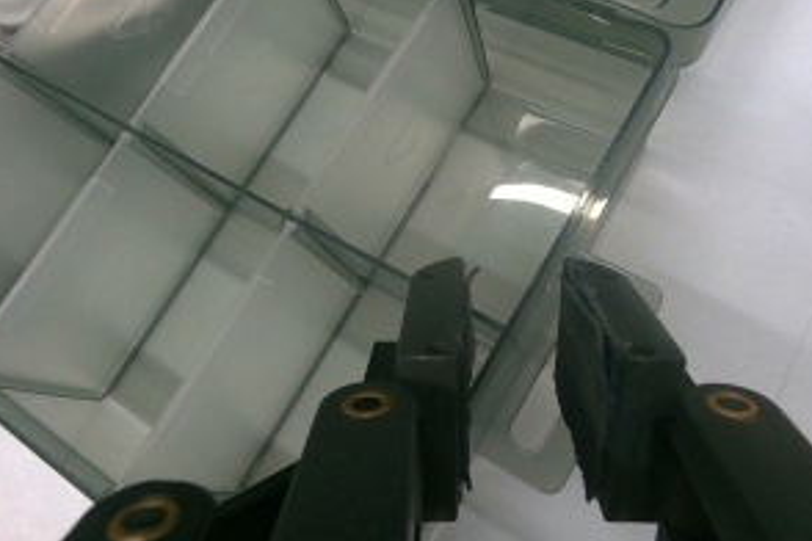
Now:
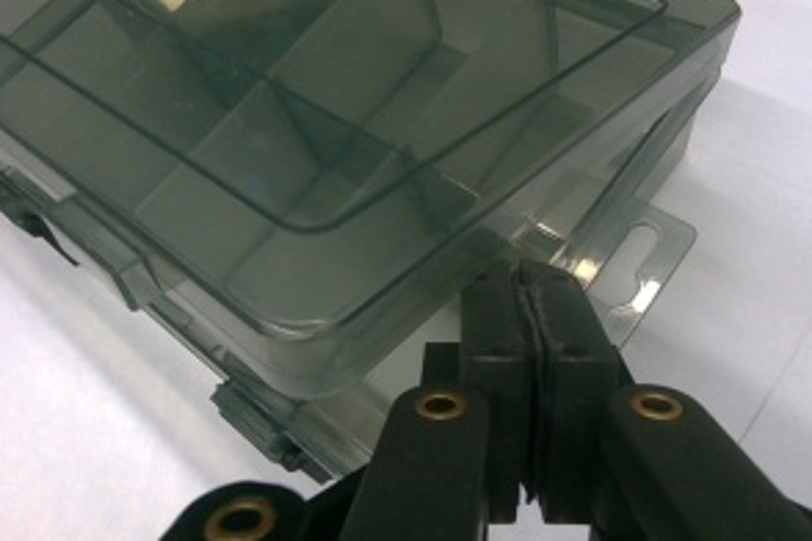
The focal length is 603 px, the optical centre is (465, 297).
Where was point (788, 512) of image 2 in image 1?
on the gripper
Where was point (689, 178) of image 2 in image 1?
[655, 183]
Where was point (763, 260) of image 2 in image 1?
[742, 277]
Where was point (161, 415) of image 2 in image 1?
hidden
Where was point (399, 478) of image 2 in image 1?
on the gripper
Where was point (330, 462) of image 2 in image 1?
out of view
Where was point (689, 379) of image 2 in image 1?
hidden
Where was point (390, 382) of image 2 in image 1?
hidden
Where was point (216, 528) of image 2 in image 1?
on the gripper
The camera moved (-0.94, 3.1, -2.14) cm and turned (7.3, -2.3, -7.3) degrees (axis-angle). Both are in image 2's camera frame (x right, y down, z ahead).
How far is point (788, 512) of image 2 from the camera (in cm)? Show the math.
Match in image 1: it moves with the camera, so can't triangulate
Depth ≈ 5.5 cm
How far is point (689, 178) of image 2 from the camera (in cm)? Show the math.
Match in image 1: (655, 183)
Lens distortion: small
Corrected for the turn = (655, 183) rotated by (-7.3, 2.3, 7.3) degrees = (687, 286)
Disparity in y = 286 - 178 = 108 px
Pixels from centre = 286 - 297 = -11 px
Depth = (focal length * move down - pixels from centre * move ahead) / disparity = (603 * 3.1 - (-11) * (-2.14)) / 108 = (1869.3 - 23.54) / 108 = 1845.76 / 108 = 17.1 cm
